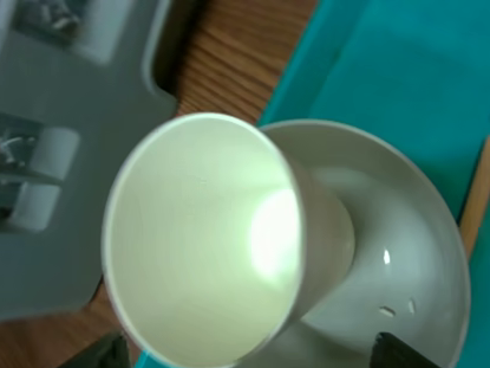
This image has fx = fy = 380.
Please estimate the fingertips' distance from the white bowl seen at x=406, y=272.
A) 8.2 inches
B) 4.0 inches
B
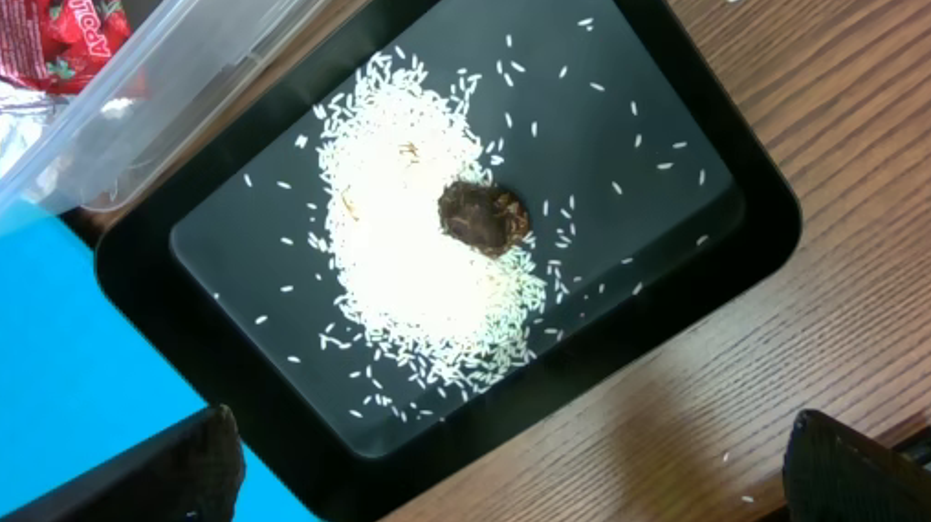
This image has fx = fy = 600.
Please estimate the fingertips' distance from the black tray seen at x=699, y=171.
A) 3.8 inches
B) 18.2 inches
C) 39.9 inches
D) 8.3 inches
D
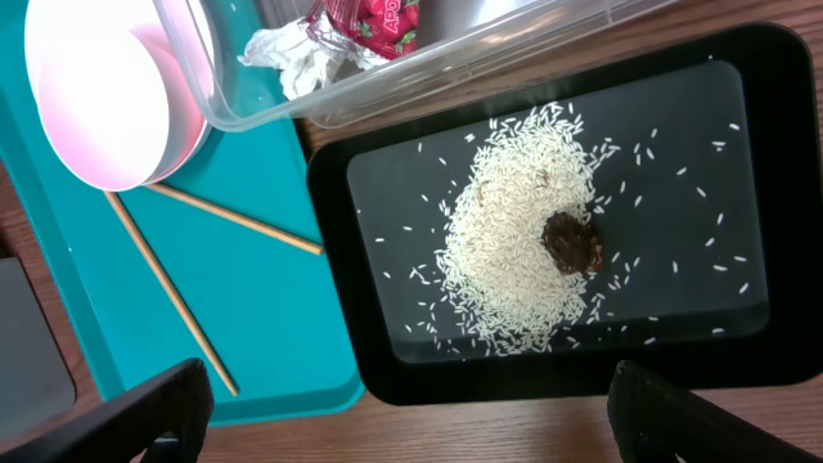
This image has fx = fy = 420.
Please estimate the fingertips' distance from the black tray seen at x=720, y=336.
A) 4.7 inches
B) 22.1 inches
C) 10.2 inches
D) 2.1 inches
C
